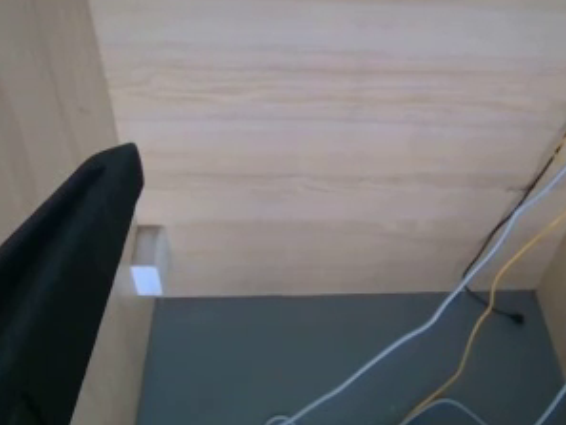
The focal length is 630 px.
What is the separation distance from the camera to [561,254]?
3.437ft

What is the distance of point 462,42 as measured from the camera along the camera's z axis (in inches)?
30.12

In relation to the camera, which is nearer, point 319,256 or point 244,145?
point 244,145

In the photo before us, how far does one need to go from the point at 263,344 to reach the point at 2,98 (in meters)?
0.69

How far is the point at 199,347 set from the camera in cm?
108.4

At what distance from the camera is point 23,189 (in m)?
0.53

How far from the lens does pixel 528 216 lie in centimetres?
99.9

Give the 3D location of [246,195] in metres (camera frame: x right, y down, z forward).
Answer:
(-0.051, -0.023, 0.949)

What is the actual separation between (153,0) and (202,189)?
0.31 meters

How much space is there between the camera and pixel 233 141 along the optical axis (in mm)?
866

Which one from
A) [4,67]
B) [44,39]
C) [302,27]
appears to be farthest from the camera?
[302,27]

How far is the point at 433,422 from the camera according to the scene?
101.9 centimetres

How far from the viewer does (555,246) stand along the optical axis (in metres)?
1.06

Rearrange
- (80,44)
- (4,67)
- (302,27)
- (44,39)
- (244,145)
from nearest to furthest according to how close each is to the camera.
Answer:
(4,67), (44,39), (80,44), (302,27), (244,145)

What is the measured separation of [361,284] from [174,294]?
1.086 ft

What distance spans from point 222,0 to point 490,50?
13.35 inches

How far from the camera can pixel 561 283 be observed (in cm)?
105.2

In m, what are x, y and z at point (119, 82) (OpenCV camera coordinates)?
(-0.195, -0.155, 0.777)

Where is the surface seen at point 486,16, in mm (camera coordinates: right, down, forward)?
(248, -236, 737)

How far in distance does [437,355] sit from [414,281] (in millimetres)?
136

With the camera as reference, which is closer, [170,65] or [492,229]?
[170,65]

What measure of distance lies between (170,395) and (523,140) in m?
0.68

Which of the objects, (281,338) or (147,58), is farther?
(281,338)
